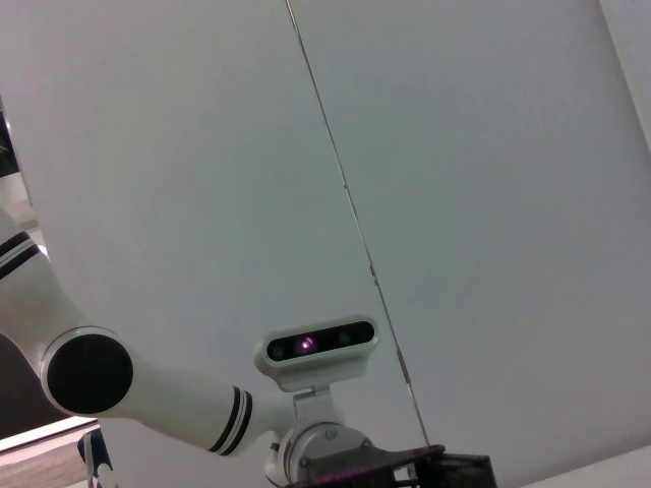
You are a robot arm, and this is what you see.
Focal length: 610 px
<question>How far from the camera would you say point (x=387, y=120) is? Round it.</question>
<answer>It's about 31 inches away.</answer>
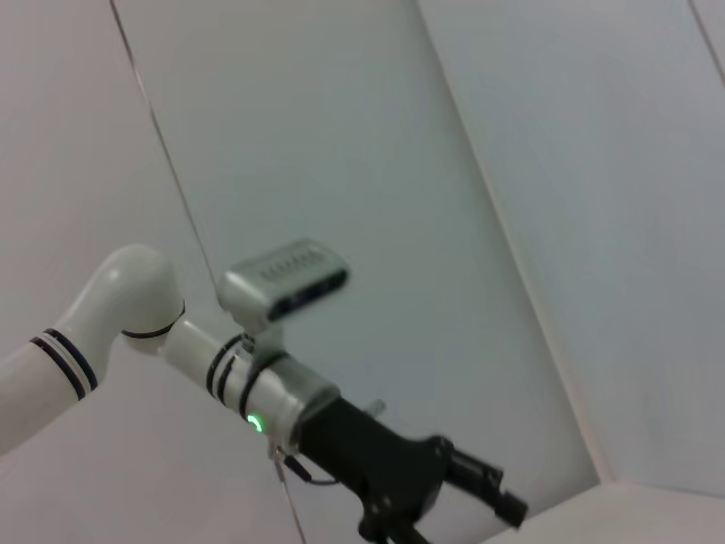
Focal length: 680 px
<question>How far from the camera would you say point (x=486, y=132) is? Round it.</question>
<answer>It's about 36 inches away.</answer>
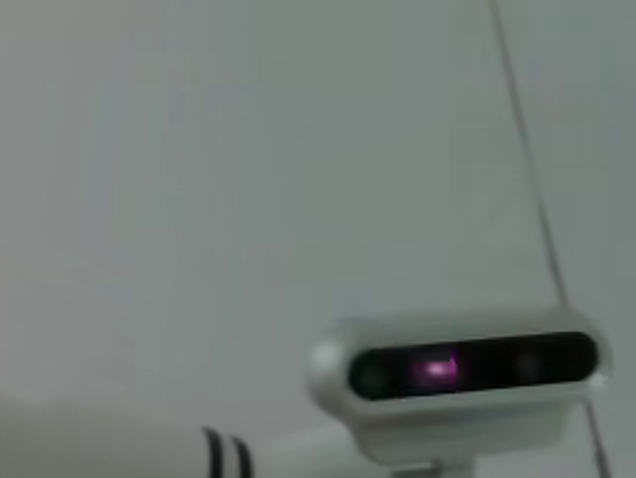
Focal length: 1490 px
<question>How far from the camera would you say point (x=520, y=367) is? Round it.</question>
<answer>It's about 19 inches away.</answer>
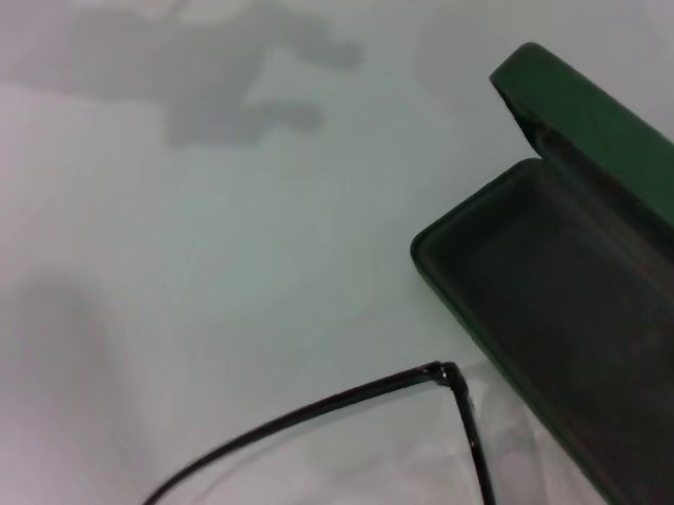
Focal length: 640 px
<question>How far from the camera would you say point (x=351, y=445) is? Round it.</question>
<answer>It's about 8 inches away.</answer>
